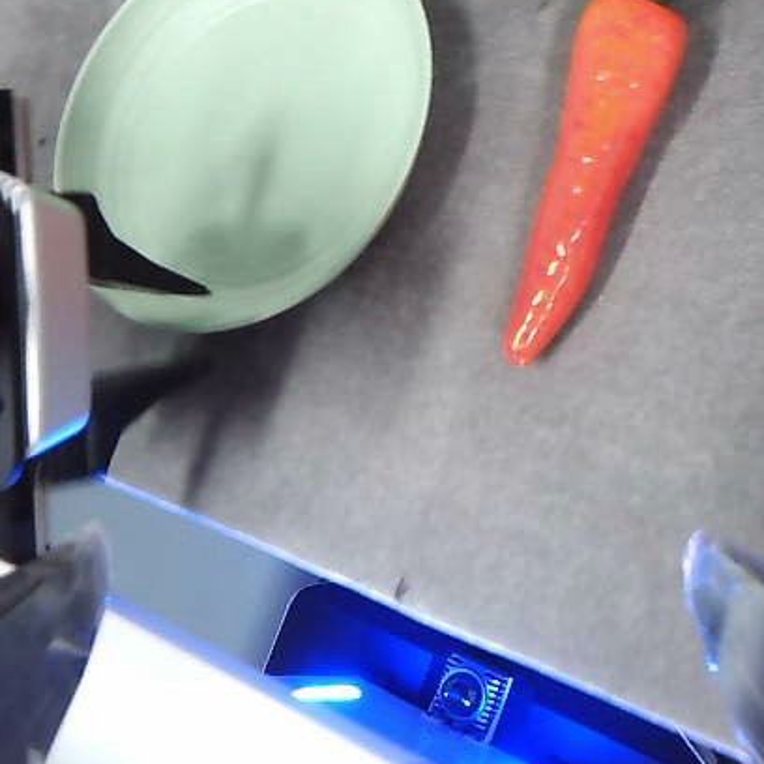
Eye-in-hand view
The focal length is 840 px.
- would the gripper's fingertips end up beyond the carrot at <594, 150> after going 30 cm forward? Return a boolean.
- true
- To line up with the carrot at <594, 150>, should the gripper slide right or left?
- right
- Judging by the photo, is the carrot at <594, 150> more to the left or more to the right than the plate at <261, 117>?
- right
